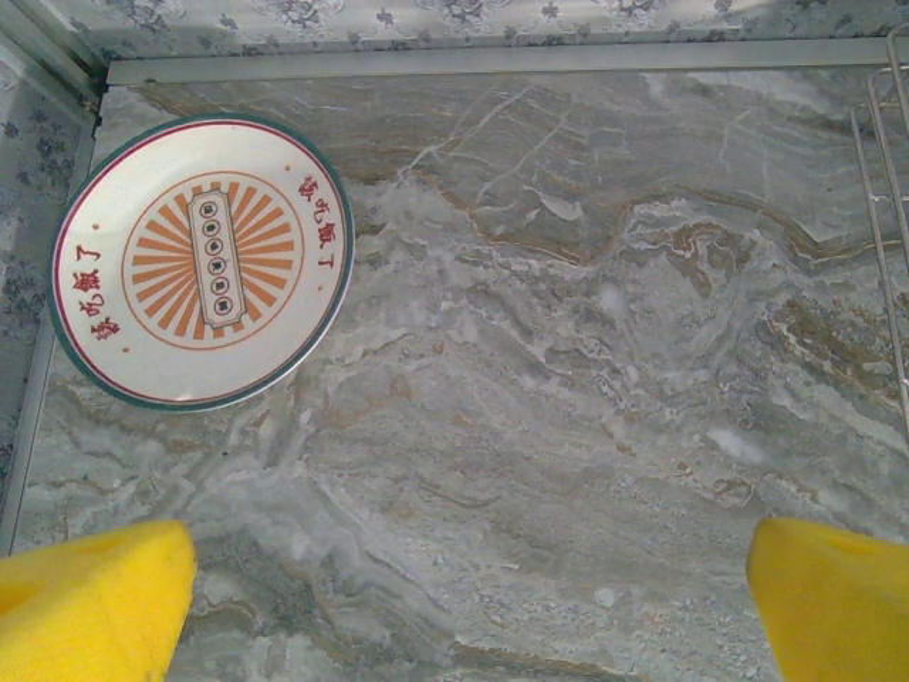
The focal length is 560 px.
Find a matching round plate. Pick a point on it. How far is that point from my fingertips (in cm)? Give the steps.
Where the fingertips would meet: at (469, 551), depth ≈ 9.3 cm
Matching round plate: at (202, 262), depth ≈ 36.5 cm
Ahead = object depth - fingertip depth = 36.5 - 9.3 = 27.2 cm
Right of the fingertips ≈ -17.2 cm
Down from the fingertips ≈ -8.7 cm
Straight-line distance = √(ahead² + right² + down²) = √(27.2² + (-17.2)² + (-8.7)²) = 33.3 cm
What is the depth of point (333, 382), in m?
0.348
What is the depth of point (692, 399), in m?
0.328
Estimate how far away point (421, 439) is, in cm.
33.5
